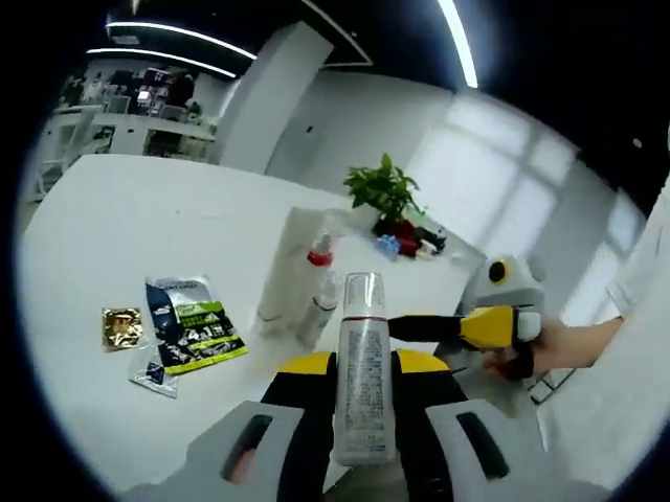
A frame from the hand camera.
the tall white tube @ (285, 267) distance from lens (cm): 24.3
distance to the surface at (221, 106) minus distance to the white bottle @ (362, 382) (cm): 374.1
est. distance the red-collared pump bottle @ (317, 261) to the small capped bottle @ (322, 303) (cm): 5.4
direct distance the tall white tube @ (285, 267)–the white bottle @ (362, 382) (cm): 17.9
far object the surface at (366, 430) vs the surface at (481, 225): surface at (481, 225)
the small capped bottle @ (322, 303) vs the potted plant @ (384, 190) nearer: small capped bottle
depth of the surface at (464, 212) (cm): 205.3
